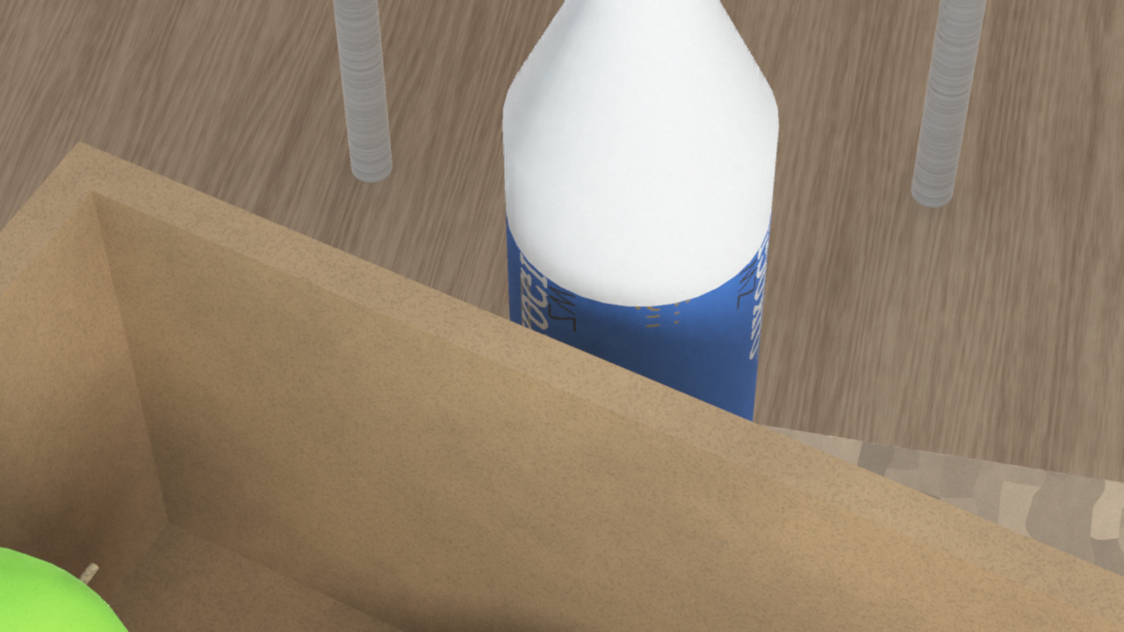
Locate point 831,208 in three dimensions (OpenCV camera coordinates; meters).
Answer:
(0.181, -0.072, 1.715)

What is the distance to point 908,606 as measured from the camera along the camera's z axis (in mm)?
660

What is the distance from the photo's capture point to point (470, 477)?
28.43 inches

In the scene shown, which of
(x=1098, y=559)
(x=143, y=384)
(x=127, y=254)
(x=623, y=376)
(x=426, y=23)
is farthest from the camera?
(x=426, y=23)

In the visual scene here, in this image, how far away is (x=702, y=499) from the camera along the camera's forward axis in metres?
0.671

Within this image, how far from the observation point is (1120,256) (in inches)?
66.45

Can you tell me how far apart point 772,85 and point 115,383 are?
3.515 feet

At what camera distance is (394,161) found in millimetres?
1744

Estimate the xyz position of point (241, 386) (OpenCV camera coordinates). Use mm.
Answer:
(-94, 21, 749)

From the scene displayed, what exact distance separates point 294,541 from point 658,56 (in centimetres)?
23.0

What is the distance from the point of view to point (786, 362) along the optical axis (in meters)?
1.636

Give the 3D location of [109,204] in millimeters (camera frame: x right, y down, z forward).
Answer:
(-126, -31, 710)

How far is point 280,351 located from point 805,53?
1.127 metres

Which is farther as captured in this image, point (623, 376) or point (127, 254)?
point (127, 254)

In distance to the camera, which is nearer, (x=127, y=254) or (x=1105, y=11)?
(x=127, y=254)

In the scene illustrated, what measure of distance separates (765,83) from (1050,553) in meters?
0.154

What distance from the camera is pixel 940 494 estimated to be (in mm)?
849

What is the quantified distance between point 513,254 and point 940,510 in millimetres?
155

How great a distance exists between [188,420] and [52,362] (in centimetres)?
6.6

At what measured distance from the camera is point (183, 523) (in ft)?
2.742

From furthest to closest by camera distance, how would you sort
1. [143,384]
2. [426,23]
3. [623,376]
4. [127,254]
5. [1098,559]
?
[426,23], [1098,559], [143,384], [127,254], [623,376]

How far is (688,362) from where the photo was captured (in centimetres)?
73.3

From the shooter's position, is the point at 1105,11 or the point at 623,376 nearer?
the point at 623,376
